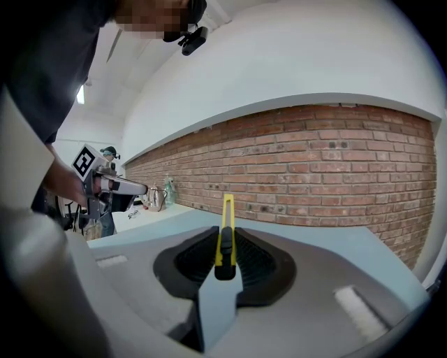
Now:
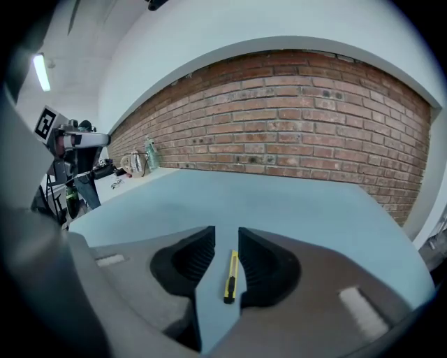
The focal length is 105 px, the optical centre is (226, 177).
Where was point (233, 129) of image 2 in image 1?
[247, 180]
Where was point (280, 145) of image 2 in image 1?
[290, 196]
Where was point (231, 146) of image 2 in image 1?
[244, 195]
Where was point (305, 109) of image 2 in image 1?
[313, 162]
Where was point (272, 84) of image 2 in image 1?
[282, 141]
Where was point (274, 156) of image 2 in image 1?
[285, 207]
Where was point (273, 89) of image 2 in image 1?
[283, 145]
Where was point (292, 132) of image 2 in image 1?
[301, 184]
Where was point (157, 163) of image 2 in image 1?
[173, 199]
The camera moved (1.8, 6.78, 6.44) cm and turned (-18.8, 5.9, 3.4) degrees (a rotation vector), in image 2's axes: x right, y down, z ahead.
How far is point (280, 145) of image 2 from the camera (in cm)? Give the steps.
Match in image 1: (290, 196)
Lens distortion: too large to triangulate
Estimated depth ≈ 47.5 cm
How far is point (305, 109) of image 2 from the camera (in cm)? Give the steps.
Match in image 1: (313, 162)
Lens distortion: too large to triangulate
Estimated depth ≈ 36.8 cm
